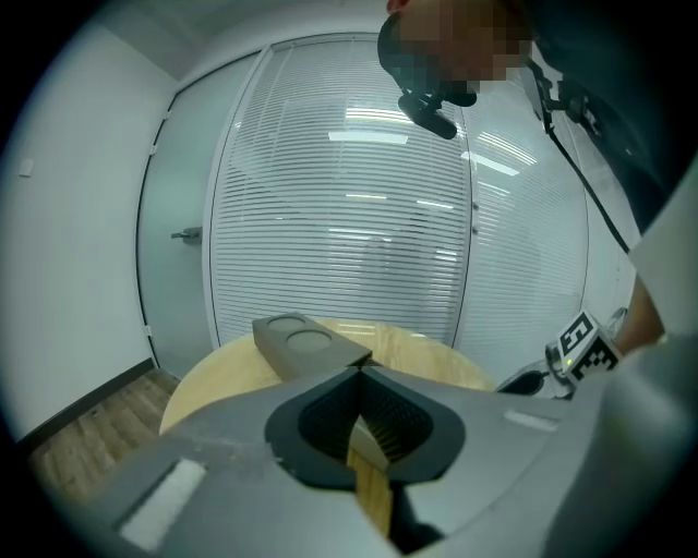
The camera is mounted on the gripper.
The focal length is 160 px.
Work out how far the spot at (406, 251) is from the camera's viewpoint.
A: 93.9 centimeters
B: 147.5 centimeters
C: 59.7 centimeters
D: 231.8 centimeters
C: 59.7 centimeters

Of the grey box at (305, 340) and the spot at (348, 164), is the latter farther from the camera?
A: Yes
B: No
A: Yes

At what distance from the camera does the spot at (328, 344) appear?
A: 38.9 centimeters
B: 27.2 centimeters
B: 27.2 centimeters

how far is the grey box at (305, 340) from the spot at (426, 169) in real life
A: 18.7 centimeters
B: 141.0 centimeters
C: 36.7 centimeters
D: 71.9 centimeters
D: 71.9 centimeters

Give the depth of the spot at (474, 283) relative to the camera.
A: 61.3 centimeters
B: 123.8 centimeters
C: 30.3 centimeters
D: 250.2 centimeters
A: 61.3 centimeters

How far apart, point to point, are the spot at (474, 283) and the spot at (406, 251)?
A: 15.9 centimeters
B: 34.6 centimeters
B: 34.6 centimeters

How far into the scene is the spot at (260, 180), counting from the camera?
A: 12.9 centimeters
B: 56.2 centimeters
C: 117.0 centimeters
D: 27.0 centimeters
B: 56.2 centimeters

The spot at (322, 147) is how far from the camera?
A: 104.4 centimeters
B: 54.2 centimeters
B: 54.2 centimeters

